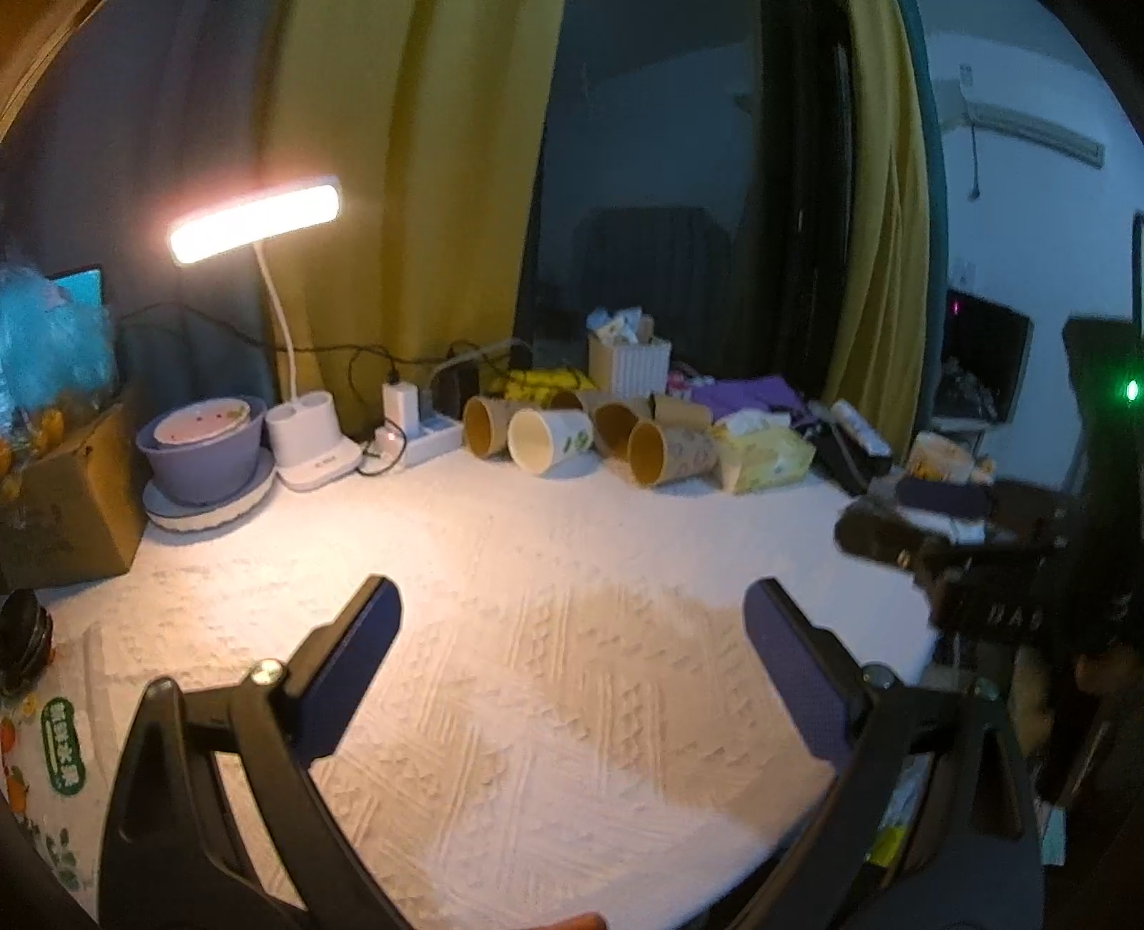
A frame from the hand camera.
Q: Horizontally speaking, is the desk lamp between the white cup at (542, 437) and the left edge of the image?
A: yes
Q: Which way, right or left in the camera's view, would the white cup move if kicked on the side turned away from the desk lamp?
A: left
